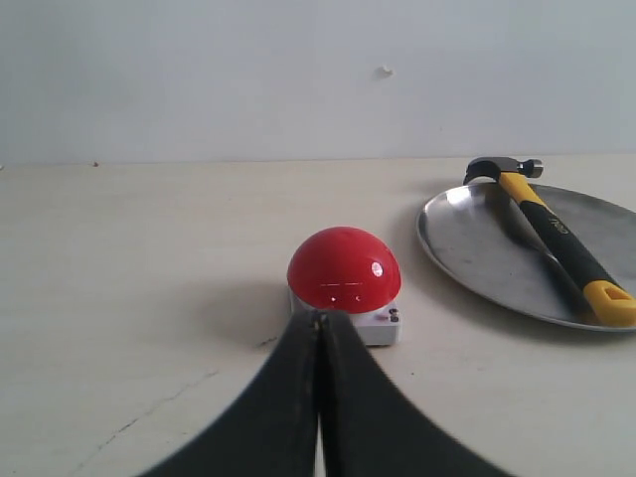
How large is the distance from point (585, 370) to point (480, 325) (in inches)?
3.06

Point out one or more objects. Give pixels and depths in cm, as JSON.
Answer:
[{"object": "red button", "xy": [344, 268], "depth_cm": 34.5}, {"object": "plate", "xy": [476, 249], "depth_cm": 49.4}]

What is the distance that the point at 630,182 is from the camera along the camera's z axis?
636mm

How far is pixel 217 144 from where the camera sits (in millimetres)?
669

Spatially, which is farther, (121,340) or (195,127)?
(195,127)

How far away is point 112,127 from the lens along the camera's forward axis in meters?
0.644

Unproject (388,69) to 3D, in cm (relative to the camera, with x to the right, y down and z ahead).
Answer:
(9.2, -19.0, 63.2)

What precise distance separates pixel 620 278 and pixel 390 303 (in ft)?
0.753

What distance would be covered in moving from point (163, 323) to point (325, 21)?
1.312 feet

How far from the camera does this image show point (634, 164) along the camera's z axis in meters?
0.687

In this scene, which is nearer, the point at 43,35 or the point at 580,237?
the point at 580,237

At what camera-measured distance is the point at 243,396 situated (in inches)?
3.12

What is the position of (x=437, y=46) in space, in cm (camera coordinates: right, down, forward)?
(15.3, -21.5, 62.2)

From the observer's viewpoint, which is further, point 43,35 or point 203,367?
point 43,35

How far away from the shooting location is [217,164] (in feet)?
2.236

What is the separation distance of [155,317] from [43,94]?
0.375m

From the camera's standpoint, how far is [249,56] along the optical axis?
609 mm

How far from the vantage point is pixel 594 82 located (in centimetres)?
66.6
